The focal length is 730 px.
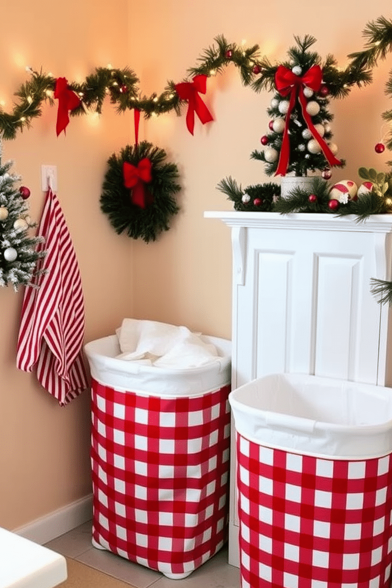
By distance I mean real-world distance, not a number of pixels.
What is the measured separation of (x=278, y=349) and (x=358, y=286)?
38 cm

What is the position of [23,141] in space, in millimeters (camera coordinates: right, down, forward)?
(-648, -573, 2758)

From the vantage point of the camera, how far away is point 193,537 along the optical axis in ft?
8.89

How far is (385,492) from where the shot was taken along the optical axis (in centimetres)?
216

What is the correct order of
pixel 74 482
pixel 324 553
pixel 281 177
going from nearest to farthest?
pixel 324 553
pixel 281 177
pixel 74 482

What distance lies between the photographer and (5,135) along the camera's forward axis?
2635 mm

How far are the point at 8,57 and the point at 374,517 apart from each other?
2.01 meters

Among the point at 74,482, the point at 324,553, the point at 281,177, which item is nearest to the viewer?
the point at 324,553

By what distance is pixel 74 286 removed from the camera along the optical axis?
287 cm

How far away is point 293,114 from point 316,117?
0.26 feet

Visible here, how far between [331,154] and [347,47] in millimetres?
440

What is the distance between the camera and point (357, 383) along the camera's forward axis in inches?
96.3

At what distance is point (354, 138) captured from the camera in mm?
2672

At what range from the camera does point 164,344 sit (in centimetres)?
294

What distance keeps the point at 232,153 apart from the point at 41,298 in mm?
957

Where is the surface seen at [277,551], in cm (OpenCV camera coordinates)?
(25, 80, 225)

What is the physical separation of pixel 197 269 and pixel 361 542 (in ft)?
4.53

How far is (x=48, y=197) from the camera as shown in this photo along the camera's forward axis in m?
2.83

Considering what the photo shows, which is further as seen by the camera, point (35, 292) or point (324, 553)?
point (35, 292)

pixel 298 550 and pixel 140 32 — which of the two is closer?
pixel 298 550

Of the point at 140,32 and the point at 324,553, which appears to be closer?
the point at 324,553

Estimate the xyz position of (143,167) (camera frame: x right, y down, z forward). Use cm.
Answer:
(-22, -52, 304)

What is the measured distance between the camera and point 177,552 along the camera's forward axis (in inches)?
106
